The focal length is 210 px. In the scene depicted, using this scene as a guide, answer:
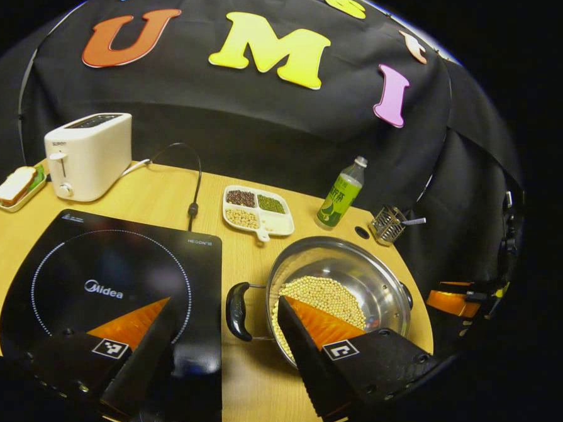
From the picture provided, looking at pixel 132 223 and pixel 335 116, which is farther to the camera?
pixel 335 116

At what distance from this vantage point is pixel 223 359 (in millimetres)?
159

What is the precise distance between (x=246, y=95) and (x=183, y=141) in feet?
0.794

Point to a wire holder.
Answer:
[389,222]

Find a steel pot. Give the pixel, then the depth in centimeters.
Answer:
(336, 257), 33.2 centimeters

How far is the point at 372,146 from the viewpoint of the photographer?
0.673 m

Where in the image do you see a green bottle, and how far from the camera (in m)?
[339,192], 0.451 m

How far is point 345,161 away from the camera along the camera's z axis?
69.7 cm

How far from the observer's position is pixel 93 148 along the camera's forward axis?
0.205 meters

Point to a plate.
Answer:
[14, 207]

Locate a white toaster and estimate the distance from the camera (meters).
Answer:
(87, 155), 0.198 meters

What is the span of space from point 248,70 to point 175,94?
0.218 metres

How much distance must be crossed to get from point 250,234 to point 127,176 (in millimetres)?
330

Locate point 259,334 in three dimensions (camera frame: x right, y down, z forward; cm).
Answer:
(-1.8, 17.8, 21.3)

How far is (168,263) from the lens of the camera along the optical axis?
199mm

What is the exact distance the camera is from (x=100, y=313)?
10.7 centimetres

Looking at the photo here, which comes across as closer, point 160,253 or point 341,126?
point 160,253

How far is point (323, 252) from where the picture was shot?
12.50 inches

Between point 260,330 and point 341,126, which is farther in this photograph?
point 341,126

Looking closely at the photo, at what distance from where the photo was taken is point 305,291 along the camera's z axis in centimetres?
29.0

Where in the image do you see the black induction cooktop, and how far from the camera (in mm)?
(109,283), 138 mm

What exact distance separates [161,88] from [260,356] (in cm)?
68.4

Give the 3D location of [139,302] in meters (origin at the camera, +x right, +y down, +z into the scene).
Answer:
(-0.134, 0.104, 0.143)
